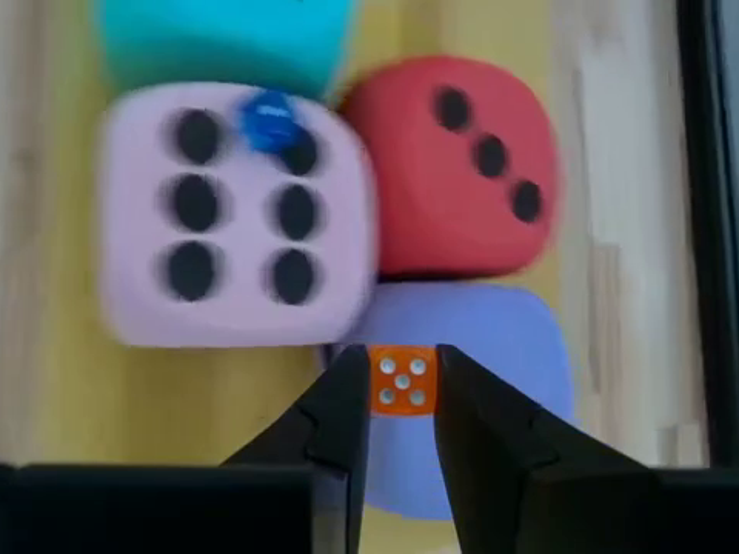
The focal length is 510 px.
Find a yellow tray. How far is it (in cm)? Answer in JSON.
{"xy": [139, 407], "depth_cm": 20.7}
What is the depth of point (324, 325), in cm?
15.7
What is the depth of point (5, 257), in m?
0.194
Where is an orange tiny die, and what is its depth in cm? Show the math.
Pixel: (402, 363)
Edges: (403, 347), (403, 414)
Apparent size = 414 − 347 = 67 px
Real size ≈ 1.4 cm
Distance from the camera = focal length × real size / apparent size = 510 × 1.4 / 67 = 10.7 cm
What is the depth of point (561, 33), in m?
0.319
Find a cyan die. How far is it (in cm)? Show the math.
Pixel: (262, 43)
Edges: (102, 50), (344, 50)
Apparent size = 344 − 102 = 242 px
Real size ≈ 7.9 cm
Distance from the camera = focal length × real size / apparent size = 510 × 7.9 / 242 = 16.6 cm
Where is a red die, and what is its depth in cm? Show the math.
Pixel: (447, 116)
Edges: (432, 57), (484, 274)
Apparent size = √((484 − 432)² + (274 − 57)²) = 223 px
Real size ≈ 8.2 cm
Distance from the camera = focal length × real size / apparent size = 510 × 8.2 / 223 = 18.8 cm
